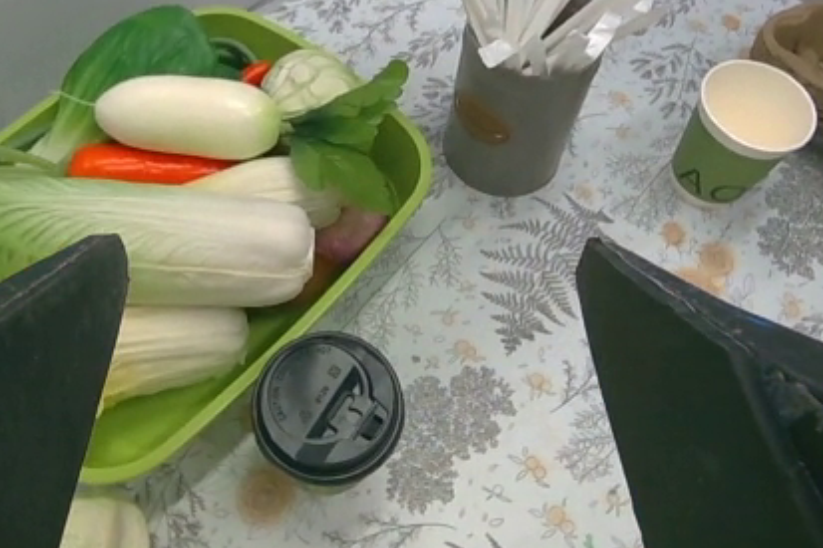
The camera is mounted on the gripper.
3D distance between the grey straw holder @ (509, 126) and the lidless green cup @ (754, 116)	18.8 cm
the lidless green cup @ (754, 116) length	11.8 cm
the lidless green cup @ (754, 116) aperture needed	7.3 cm
